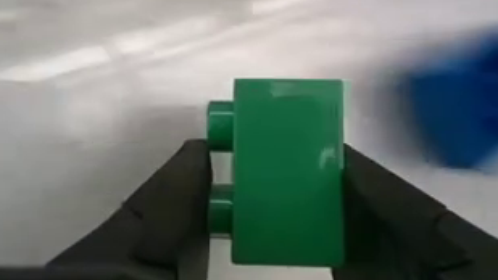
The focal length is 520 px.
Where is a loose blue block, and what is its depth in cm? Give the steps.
Location: (474, 98)
Opposite edges: (449, 47), (496, 156)
Size in the image = √((496 − 449)² + (156 − 47)²) = 119 px
Real size ≈ 3.3 cm
Distance from the camera = focal length × real size ÷ size in the image = 520 × 3.3 ÷ 119 = 14.4 cm
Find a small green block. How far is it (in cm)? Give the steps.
Location: (289, 171)
Opposite edges: (275, 79), (275, 264)
Size in the image = 264 − 79 = 185 px
Real size ≈ 3.1 cm
Distance from the camera = focal length × real size ÷ size in the image = 520 × 3.1 ÷ 185 = 8.7 cm
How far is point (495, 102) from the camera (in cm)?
14.7
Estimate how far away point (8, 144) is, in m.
0.119
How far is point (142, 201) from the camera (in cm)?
7.7
